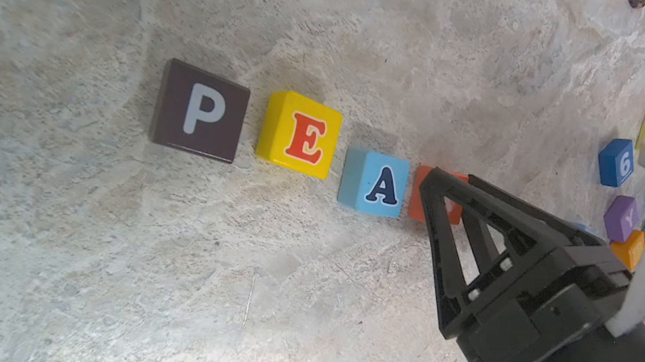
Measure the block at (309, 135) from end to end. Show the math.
Physical size ≈ 3.1 cm
Endpoints: (264, 123), (336, 143)
Size in pixels = √((336 − 264)² + (143 − 123)²) = 75 px
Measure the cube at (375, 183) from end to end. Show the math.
Physical size ≈ 3.3 cm
Endpoints: (342, 175), (404, 190)
Size in pixels = √((404 − 342)² + (190 − 175)²) = 64 px
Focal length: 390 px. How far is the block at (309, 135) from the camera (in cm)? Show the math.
Depth = focal length × physical size / size in pixels = 390 × 3.1 / 75 = 16.1 cm
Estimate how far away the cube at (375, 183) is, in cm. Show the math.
Depth = focal length × physical size / size in pixels = 390 × 3.3 / 64 = 20.1 cm
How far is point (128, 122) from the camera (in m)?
0.14
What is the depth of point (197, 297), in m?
0.17
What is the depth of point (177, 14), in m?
0.15
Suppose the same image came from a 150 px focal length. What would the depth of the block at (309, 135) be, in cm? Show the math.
Depth = focal length × physical size / size in pixels = 150 × 3.1 / 75 = 6.2 cm
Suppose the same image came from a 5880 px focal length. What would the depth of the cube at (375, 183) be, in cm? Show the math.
Depth = focal length × physical size / size in pixels = 5880 × 3.3 / 64 = 303.2 cm
